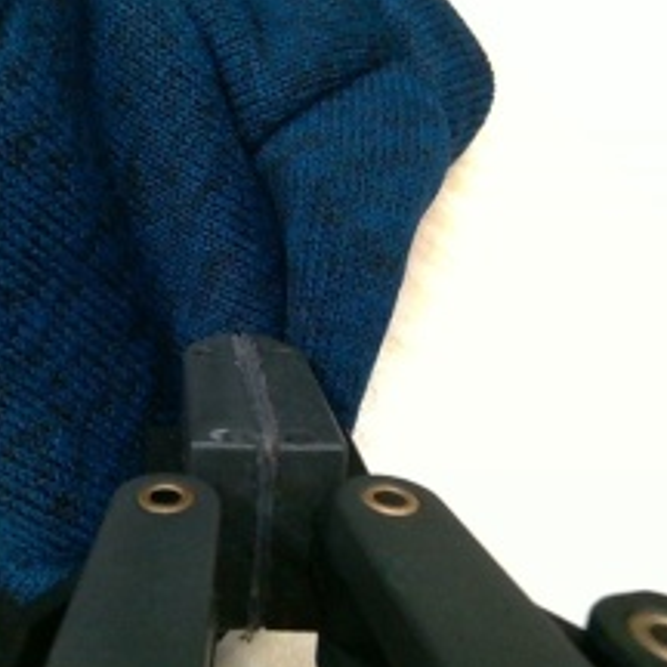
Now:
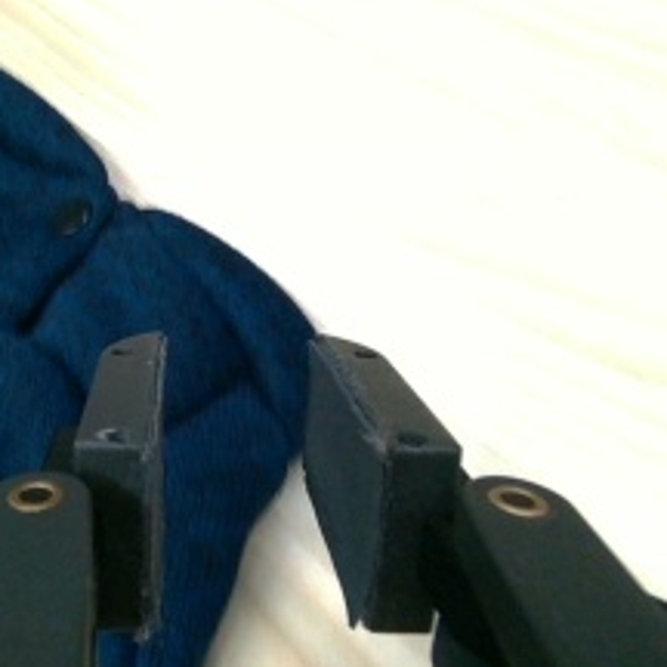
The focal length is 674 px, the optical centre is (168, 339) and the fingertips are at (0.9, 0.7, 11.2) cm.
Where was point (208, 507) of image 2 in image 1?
[374, 194]
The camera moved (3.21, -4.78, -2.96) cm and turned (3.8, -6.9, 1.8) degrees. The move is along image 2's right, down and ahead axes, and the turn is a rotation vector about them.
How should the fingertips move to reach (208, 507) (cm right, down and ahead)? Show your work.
In image 1: (374, 194)
Lens distortion: small
Without the rotation = (374, 194) rotated by (-3.8, 6.9, -1.8) degrees = (459, 227)
Disparity in y = 227 − 507 = -280 px
Pixels from centre = 227 − 339 = -112 px
Depth = (focal length × move down − pixels from centre × move ahead) ÷ disparity = (674 × (-4.78) − (-112) × (-2.96)) ÷ (-280) = (-3221.72 − 331.52) ÷ (-280) = -3553.24 ÷ (-280) = 12.7 cm
Right of the camera = (x − centre x) × depth ÷ focal length = (208 − 168) × 12.7 ÷ 674 = 0.8 cm
Down from the camera = (y − centre y) × depth ÷ focal length = (507 − 339) × 12.7 ÷ 674 = 3.2 cm
Offset = (right, down, depth) − fingertips = (0.8, 3.2, 12.7) − (0.9, 0.7, 11.2) = (-0.1, 2.5, 1.5) cm
Between the fingers? no
